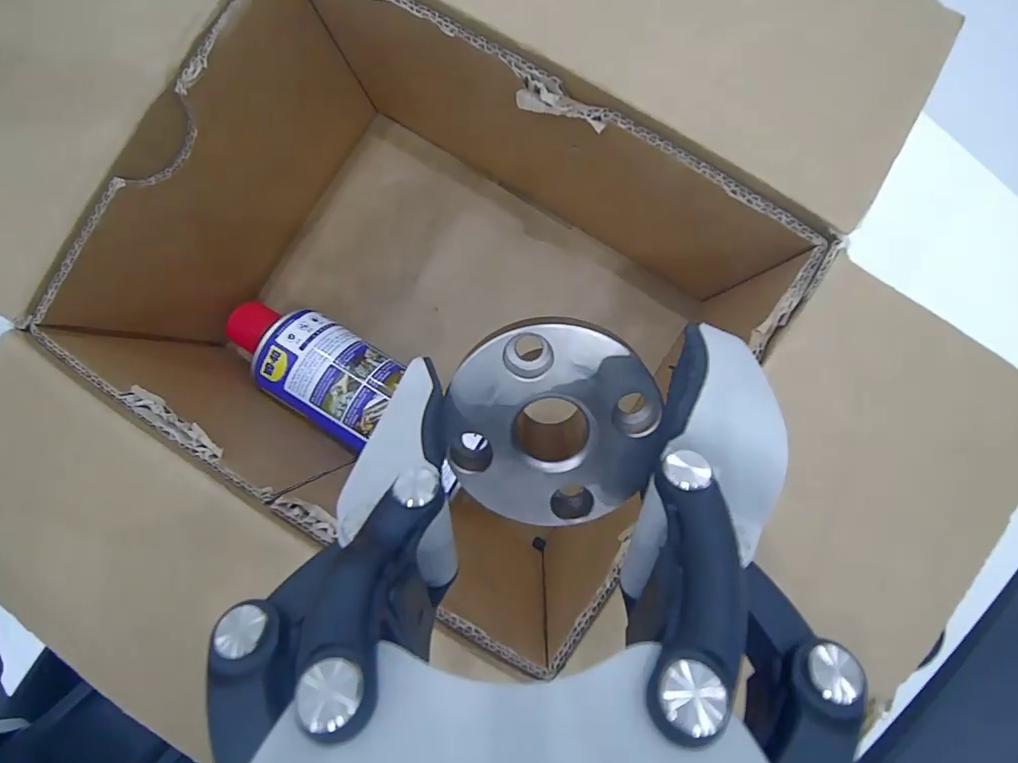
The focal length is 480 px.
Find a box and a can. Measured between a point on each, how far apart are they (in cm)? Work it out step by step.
Box: pixel (608, 2), depth ~ 20.4 cm
Can: pixel (325, 365), depth ~ 30.0 cm
Gap across the image ~ 22.8 cm
Depth gap = 30.0 - 20.4 = 9.6 cm
Total distance = sqrt(gap across the image**2 + depth gap**2) = sqrt(22.8**2 + 9.6**2) = 24.7 cm
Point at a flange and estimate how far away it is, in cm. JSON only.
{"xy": [595, 369], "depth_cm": 10.6}
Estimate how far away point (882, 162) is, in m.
0.197
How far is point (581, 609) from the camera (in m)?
0.212
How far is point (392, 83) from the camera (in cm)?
30.2
